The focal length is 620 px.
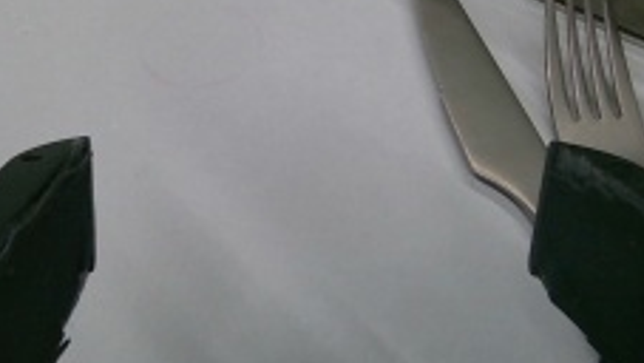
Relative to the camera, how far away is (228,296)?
140 mm

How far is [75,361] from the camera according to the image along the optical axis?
13.0cm

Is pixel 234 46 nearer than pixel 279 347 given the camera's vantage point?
No

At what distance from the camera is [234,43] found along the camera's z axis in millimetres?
191

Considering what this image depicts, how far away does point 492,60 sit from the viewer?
183mm

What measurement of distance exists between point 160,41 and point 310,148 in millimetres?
65

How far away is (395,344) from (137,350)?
55 millimetres

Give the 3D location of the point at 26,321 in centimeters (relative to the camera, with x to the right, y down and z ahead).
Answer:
(-3.4, 1.6, 6.9)

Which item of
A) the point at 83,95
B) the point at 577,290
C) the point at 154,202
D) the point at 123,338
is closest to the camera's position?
the point at 577,290

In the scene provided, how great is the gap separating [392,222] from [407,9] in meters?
0.083

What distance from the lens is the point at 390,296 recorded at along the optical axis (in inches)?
5.59

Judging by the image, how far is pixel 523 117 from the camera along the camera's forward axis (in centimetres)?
17.2

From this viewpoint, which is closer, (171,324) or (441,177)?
(171,324)

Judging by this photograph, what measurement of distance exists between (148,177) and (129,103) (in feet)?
0.094

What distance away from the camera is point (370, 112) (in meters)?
0.175

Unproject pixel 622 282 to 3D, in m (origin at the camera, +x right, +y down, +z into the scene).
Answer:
(0.037, 0.012, 0.082)

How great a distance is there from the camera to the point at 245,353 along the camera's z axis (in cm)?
13.3

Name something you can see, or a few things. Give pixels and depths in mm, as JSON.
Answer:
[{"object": "knife", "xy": [475, 97], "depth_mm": 176}, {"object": "fork", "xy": [594, 77], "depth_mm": 184}]
